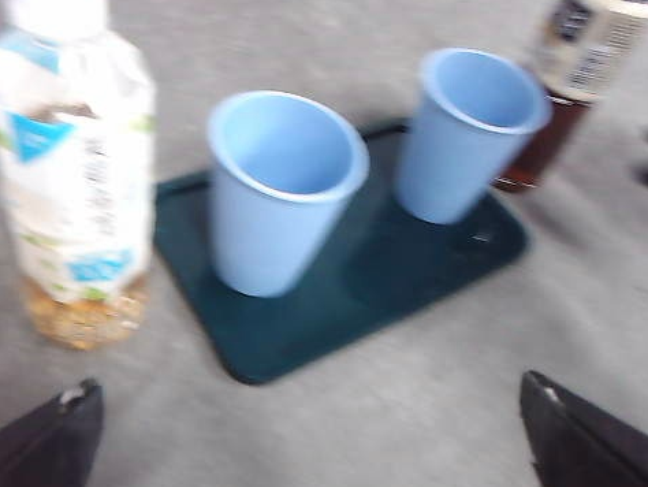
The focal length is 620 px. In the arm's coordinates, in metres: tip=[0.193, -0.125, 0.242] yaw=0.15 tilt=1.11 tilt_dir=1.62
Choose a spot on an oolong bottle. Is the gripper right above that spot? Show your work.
Oolong bottle: at (73, 148)
Spot straight below the gripper: below the image
Error right in the image ≈ -0.082 m
Error up in the image ≈ 0.122 m
Image right, in the arm's axes = (cos(yaw), sin(yaw)) = (cos(0.15), sin(0.15)) = (0.989, 0.149)
Image up, in the arm's axes = (-sin(yaw), cos(yaw)) = (-0.149, 0.989)
Move = error right × image right + error up × image up = -0.082 × (0.989, 0.149) + 0.122 × (-0.149, 0.989) = (-0.099, 0.108) m
New position = tip + move = (0.193, -0.125) + (-0.099, 0.108) = (0.094, -0.017) m
Distance to move = √((-0.099)² + 0.108²) = 0.147 m
Lined up (within 0.02 m)? 0.147 ≥ 0.02, so no
